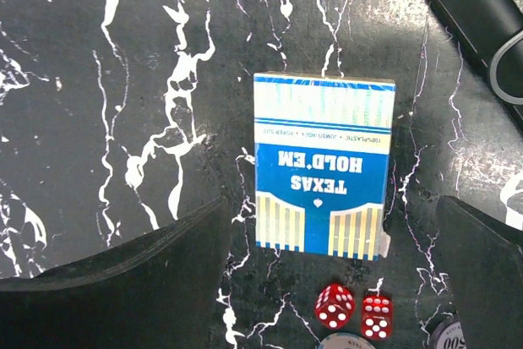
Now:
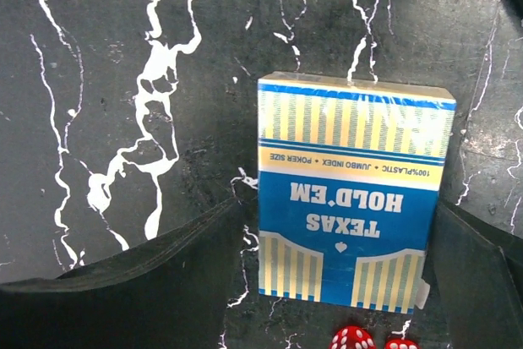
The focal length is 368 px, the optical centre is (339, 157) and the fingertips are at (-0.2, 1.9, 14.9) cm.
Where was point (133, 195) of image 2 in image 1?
[161, 173]
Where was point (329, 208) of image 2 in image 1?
[308, 171]
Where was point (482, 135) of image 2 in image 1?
[426, 116]
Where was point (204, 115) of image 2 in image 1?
[216, 106]
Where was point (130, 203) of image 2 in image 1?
[158, 179]
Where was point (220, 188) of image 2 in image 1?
[228, 165]
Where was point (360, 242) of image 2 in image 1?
[332, 199]
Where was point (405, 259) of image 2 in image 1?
[368, 212]
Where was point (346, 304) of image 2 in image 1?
[325, 253]
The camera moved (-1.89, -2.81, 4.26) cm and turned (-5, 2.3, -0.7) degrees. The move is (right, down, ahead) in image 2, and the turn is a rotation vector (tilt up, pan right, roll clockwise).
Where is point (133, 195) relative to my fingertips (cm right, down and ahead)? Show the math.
In image 1: (161, 173)
Lens distortion: small
Without the rotation = (161, 173) rotated by (5, -2.3, 0.7) degrees = (142, 139)
Parallax in y = 139 - 195 = -56 px
Pixels from centre = 139 - 157 = -18 px
Depth = (focal length · move down - pixels from centre · move ahead) / parallax = (368 · (-2.81) - (-18) · 4.26) / (-56) = (-1034.08 - (-76.68)) / (-56) = -957.4 / (-56) = 17.1 cm
Right of the camera = (x - centre x) · depth / focal length = (133 - 339) · 17.1 / 368 = -9.6 cm
Down from the camera = (y - centre y) · depth / focal length = (195 - 157) · 17.1 / 368 = 1.8 cm
From the fingertips = (right, down, depth) - fingertips = (-9.6, 1.8, 17.1) - (-0.2, 1.9, 14.9) = (-9.4, -0.1, 2.2) cm
If I closed now, would that point be between the fingertips? no
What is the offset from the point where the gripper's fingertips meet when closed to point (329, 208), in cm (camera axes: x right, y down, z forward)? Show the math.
In image 1: (308, 171)
Lens distortion: small
Without the rotation = (308, 171) rotated by (5, -2.3, 0.7) degrees = (293, 138)
Parallax in y = 138 - 208 = -70 px
Pixels from centre = 138 - 157 = -19 px
Depth = (focal length · move down - pixels from centre · move ahead) / parallax = (368 · (-2.81) - (-19) · 4.26) / (-70) = (-1034.08 - (-80.94)) / (-70) = -953.14 / (-70) = 13.6 cm
Right of the camera = (x - centre x) · depth / focal length = (329 - 339) · 13.6 / 368 = -0.4 cm
Down from the camera = (y - centre y) · depth / focal length = (208 - 157) · 13.6 / 368 = 1.9 cm
From the fingertips = (right, down, depth) - fingertips = (-0.4, 1.9, 13.6) - (-0.2, 1.9, 14.9) = (-0.2, 0.0, -1.3) cm
If I closed now, would that point be between the fingertips? maybe
